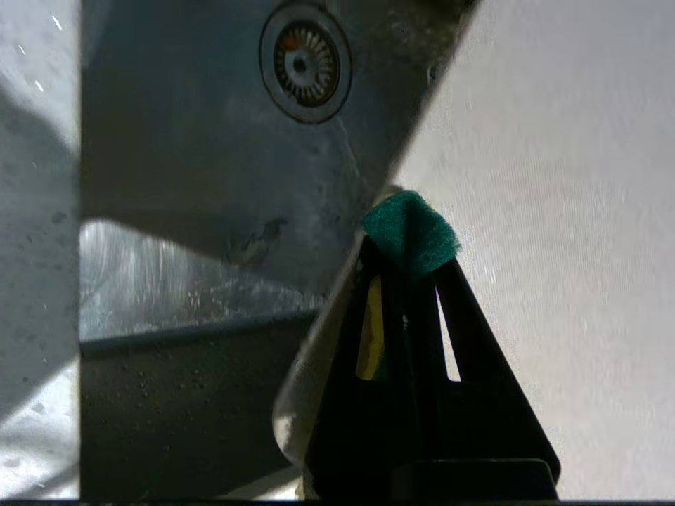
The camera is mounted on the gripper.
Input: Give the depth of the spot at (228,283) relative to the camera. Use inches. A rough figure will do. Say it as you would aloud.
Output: Seventeen inches
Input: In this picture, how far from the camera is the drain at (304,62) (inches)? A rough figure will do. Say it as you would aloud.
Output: Eighteen inches
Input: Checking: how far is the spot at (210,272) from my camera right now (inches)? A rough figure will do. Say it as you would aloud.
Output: Seventeen inches
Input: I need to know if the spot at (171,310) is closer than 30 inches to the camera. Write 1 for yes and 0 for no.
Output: 1
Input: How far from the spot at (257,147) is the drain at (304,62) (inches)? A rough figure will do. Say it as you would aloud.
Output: Four inches
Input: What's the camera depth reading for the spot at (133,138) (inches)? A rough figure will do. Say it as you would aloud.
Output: Fifteen inches
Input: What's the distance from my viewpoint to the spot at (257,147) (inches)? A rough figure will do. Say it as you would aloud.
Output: Seventeen inches
